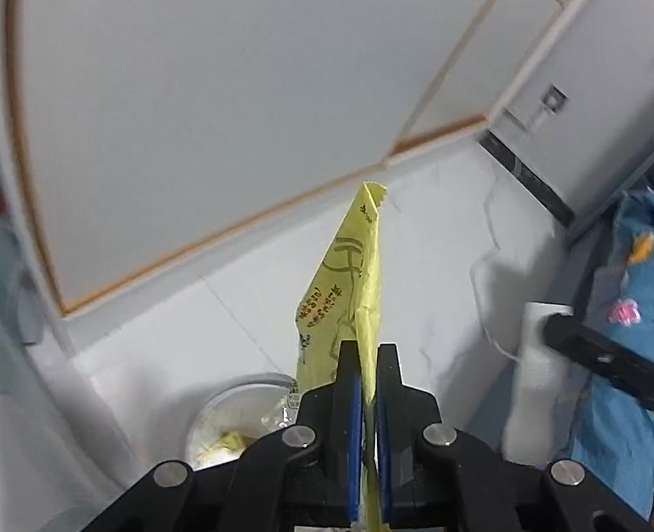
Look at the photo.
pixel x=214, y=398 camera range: 41.6 cm
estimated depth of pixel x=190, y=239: 61.8 cm
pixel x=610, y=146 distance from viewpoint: 117.9 cm
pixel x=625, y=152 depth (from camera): 114.8 cm
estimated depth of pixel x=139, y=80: 31.8 cm
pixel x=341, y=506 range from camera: 6.6 cm
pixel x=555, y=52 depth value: 115.2 cm
